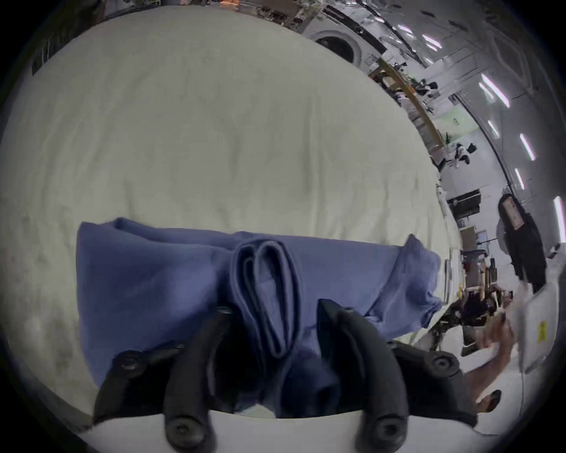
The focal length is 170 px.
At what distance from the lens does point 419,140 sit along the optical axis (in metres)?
0.689

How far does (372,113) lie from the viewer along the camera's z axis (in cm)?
33.2

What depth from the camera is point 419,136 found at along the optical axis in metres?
0.764

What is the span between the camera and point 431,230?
0.354m

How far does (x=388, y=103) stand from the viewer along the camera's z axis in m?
0.546

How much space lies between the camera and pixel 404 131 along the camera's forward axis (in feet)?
1.605
